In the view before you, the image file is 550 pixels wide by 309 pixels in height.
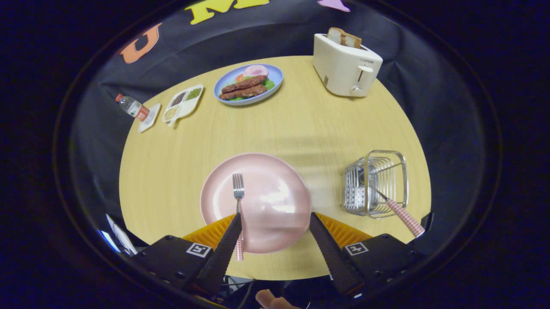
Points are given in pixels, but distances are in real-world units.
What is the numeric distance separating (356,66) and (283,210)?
1.172ft

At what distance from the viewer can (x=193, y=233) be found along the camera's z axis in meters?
0.082

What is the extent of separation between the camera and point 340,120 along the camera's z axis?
28.7 centimetres

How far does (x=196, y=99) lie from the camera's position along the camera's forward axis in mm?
333

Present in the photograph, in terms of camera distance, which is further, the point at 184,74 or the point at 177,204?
the point at 184,74

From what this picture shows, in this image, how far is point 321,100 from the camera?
1.029 feet

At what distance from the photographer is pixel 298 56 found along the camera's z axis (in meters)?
0.409

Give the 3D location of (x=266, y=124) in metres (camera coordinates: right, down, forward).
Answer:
(-0.028, -0.084, 0.298)

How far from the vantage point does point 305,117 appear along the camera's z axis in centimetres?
29.7

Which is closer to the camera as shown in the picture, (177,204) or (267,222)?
(267,222)

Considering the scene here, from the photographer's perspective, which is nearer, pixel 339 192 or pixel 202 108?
pixel 339 192

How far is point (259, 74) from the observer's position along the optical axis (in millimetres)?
348

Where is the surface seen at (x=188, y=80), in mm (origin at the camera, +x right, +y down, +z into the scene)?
(-413, -404, 426)

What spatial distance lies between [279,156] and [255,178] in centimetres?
6.6

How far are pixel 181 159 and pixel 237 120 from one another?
18.2cm

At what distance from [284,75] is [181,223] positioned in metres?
0.548

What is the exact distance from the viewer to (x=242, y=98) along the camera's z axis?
1.012 ft

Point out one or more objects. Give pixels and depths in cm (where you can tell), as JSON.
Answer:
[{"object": "round table", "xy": [172, 159], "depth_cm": 28.7}, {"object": "wire holder", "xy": [378, 182]}, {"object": "pink plate", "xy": [275, 201], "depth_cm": 23.3}, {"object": "small bottle", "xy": [131, 106]}, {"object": "fork", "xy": [238, 196], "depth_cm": 24.0}, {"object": "toaster", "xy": [346, 64], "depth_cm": 19.3}]
